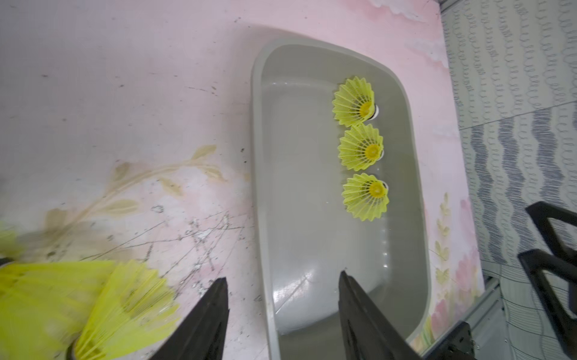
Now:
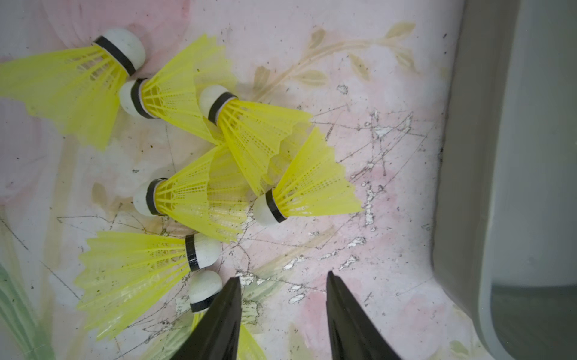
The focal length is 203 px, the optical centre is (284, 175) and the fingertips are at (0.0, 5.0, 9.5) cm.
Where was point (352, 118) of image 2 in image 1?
[172, 231]
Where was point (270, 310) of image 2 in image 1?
out of view
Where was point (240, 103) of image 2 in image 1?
[15, 269]
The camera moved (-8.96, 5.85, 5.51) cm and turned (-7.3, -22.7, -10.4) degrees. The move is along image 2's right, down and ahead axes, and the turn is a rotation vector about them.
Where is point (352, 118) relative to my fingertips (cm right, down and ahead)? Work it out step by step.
Same point in image 1: (172, 231)
Lens distortion: small
With the camera's turn undone = (172, 231) rotated by (7.3, 22.7, 10.4) degrees = (258, 187)
Disparity in x = 258 − 352 = -94 px
Pixels from centre = 258 − 284 = -26 px
Depth = (focal length × move right − pixels from centre × move ahead) ÷ disparity = (203 × (-8.96) − (-26) × 5.51) ÷ (-94) = (-1818.88 − (-143.26)) ÷ (-94) = -1675.62 ÷ (-94) = 17.8 cm
Right of the camera ≈ 6.0 cm
Down from the camera ≈ -4.7 cm
Offset = (right, down, depth) − fingertips = (6.0, -4.7, 17.8) − (0.0, 5.0, 9.5) = (6.0, -9.7, 8.3) cm
If I closed now, would that point be between the fingertips? no
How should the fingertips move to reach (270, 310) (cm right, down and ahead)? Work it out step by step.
Same point in image 1: out of view, so can't triangulate
Estimated depth ≈ 18.4 cm
Right of the camera ≈ -1.2 cm
Down from the camera ≈ 11.6 cm
Offset = (right, down, depth) − fingertips = (-1.2, 11.6, 18.4) − (0.0, 5.0, 9.5) = (-1.2, 6.6, 8.9) cm
If I closed now, would that point be between the fingertips? no
